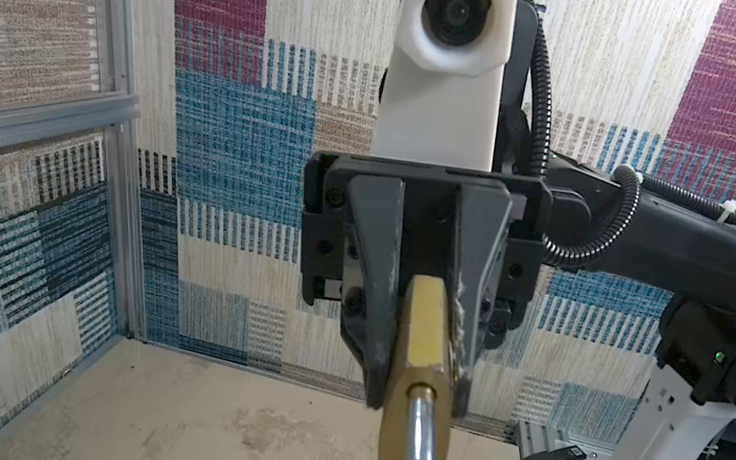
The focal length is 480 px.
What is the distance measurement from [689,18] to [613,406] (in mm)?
564

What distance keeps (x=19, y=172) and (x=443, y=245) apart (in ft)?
2.209

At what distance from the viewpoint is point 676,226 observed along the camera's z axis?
310 mm

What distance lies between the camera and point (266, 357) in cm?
89.4

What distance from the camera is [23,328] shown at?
0.701m

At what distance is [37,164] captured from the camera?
2.224 feet

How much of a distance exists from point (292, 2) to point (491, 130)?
0.570 m

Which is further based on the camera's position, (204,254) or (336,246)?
(204,254)

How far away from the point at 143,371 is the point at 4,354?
0.589 ft

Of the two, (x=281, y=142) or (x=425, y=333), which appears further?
(x=281, y=142)

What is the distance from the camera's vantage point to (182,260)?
0.857 meters

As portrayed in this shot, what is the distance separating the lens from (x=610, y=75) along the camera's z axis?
61.7 cm

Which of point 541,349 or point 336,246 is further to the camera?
point 541,349

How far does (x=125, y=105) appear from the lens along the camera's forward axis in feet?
2.371

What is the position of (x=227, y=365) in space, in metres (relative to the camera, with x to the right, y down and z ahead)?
(-0.240, 0.222, 0.837)

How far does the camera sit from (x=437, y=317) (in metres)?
0.122

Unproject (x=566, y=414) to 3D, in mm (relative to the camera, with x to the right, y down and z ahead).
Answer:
(354, 309, 800)
